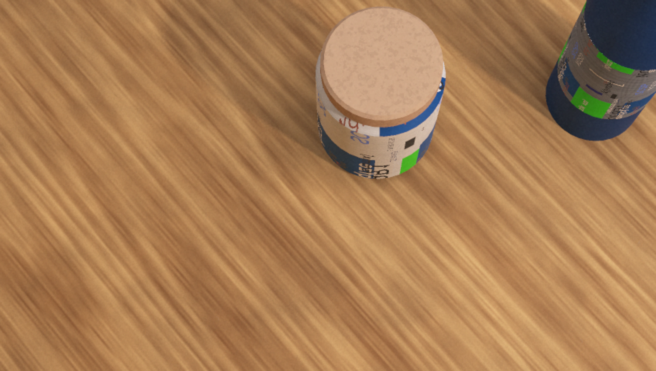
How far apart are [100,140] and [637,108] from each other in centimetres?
33.0

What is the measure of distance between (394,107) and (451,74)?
13.0 cm

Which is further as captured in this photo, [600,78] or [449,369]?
[449,369]

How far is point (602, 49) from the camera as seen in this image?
58.3 centimetres

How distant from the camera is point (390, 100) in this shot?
59.0cm

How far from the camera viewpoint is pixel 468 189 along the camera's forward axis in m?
0.685

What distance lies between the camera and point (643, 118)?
698mm

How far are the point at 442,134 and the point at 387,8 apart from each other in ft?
0.387

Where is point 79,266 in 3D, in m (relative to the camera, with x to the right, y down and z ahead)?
(-0.152, 0.049, 0.673)

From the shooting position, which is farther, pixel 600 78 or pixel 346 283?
pixel 346 283

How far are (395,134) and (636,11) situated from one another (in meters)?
0.142

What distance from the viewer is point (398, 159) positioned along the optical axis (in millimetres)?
652

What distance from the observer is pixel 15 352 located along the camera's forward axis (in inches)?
25.93

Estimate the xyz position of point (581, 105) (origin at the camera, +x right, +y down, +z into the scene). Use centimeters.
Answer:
(15.0, -4.7, 65.1)

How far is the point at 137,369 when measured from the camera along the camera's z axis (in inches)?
25.79

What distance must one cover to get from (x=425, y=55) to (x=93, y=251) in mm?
239

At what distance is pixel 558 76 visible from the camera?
66.3 centimetres

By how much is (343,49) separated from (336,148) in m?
0.077

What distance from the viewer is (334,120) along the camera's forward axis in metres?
0.611

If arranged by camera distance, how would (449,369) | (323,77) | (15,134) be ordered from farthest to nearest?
(15,134)
(449,369)
(323,77)

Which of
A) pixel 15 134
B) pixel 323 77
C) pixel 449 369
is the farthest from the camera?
pixel 15 134

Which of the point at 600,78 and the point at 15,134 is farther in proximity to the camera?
the point at 15,134

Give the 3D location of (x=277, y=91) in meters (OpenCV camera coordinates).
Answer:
(-0.032, -0.060, 0.705)
